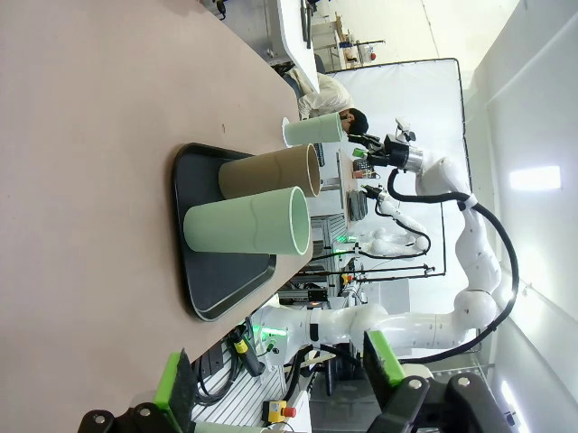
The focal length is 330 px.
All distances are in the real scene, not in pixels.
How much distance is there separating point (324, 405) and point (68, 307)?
3998 millimetres

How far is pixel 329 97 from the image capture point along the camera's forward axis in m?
2.321

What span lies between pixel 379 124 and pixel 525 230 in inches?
74.27

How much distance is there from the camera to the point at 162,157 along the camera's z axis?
15.91 inches

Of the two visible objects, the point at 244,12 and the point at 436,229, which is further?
the point at 436,229

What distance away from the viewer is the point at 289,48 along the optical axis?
3.743 feet

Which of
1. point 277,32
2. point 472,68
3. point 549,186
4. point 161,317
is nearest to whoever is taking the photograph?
point 161,317

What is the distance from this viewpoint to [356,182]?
2871 millimetres

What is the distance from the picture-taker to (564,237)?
1.834 meters

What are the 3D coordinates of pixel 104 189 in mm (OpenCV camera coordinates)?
(-187, -34, 305)

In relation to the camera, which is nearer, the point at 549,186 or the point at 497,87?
the point at 549,186

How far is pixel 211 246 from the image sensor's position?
0.430 meters

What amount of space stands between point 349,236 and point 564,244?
184.4cm

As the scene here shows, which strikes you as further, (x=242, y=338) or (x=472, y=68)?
(x=472, y=68)

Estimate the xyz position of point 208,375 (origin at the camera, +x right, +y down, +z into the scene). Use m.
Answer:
(-0.174, 0.351, 0.681)

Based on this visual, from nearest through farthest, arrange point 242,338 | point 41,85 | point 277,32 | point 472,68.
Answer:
1. point 41,85
2. point 242,338
3. point 277,32
4. point 472,68

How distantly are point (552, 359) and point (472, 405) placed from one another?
9.988ft

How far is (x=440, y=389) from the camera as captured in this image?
0.087 m

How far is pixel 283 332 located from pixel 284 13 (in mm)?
1174

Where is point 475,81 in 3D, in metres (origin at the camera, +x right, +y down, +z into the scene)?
(2.319, -1.712, 3.231)

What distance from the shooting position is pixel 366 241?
8.745 feet

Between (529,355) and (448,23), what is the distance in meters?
4.542

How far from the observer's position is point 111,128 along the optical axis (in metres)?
0.316
